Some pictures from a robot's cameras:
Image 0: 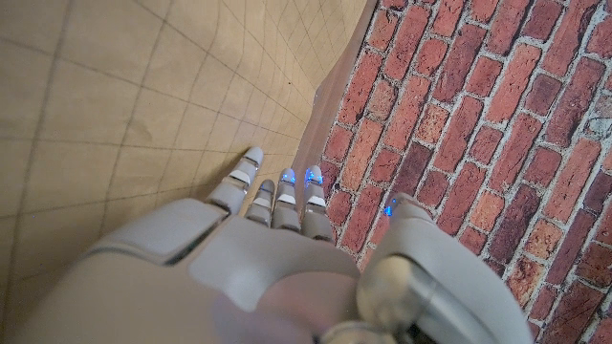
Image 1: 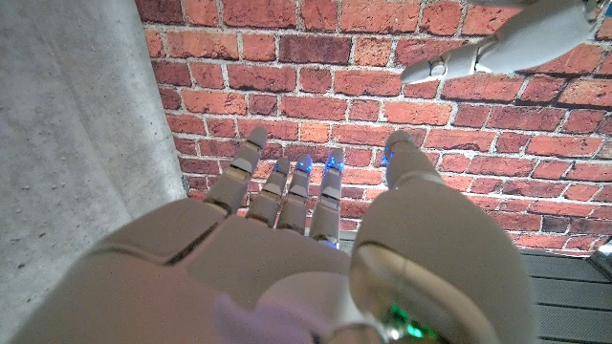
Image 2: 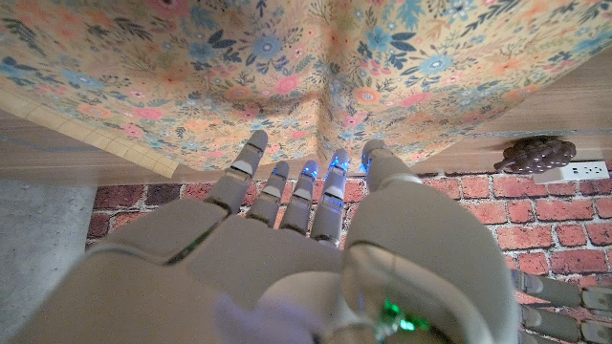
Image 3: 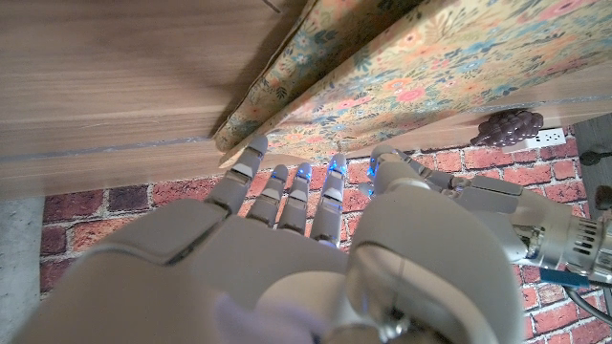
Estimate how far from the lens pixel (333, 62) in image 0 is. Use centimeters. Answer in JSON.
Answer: {"result_cm": 31.1}
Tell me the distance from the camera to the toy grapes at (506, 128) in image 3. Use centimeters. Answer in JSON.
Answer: {"result_cm": 37.1}
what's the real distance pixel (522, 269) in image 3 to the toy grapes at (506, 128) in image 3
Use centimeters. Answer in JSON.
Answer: {"result_cm": 52.1}
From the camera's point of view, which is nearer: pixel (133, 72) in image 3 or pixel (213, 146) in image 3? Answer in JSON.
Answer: {"result": "pixel (133, 72) in image 3"}
